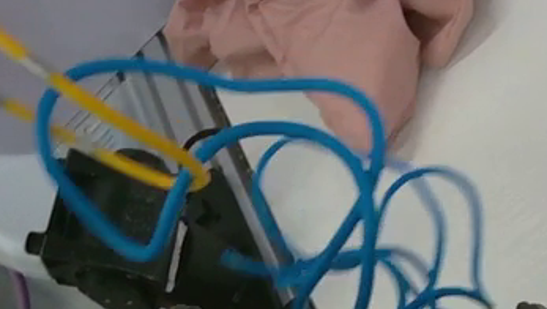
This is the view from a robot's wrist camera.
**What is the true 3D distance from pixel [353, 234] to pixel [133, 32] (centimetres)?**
Looks like 36.9 cm.

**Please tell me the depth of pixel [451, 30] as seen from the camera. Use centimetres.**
About 45.1 cm from the camera.

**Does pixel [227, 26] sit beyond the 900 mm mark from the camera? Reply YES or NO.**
NO

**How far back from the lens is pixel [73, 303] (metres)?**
Close to 0.616 m.

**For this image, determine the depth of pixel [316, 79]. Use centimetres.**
Looks like 47.2 cm.

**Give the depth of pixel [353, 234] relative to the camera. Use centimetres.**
Depth: 45.4 cm.

